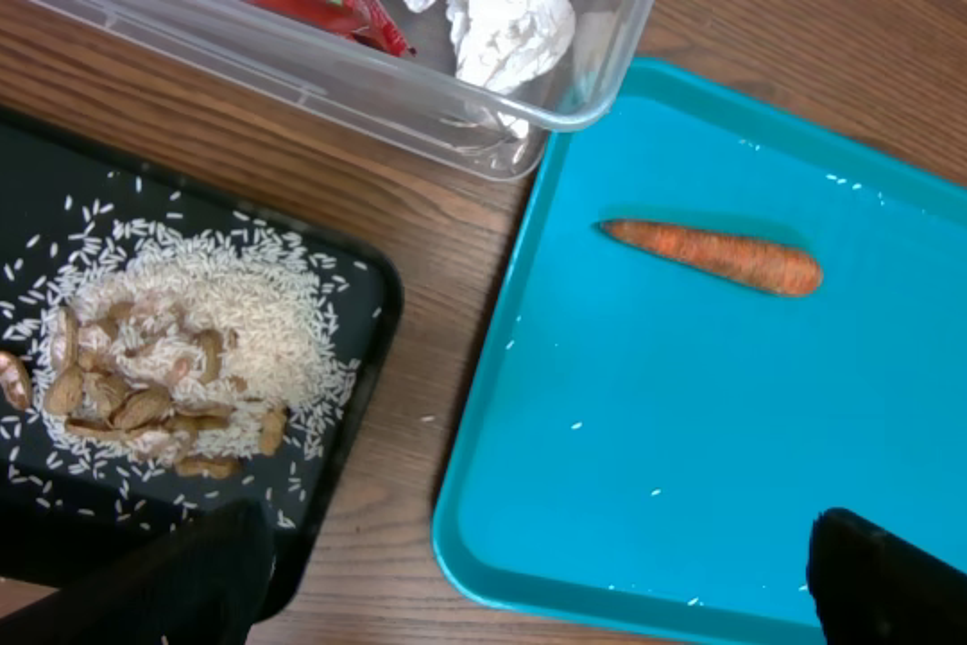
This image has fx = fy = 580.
Is the teal tray located at <697, 409> closer to the right or left edge of the photo?
right
If the image gets a direction arrow showing which way the gripper must move to reach the carrot, does it point right or left?
right
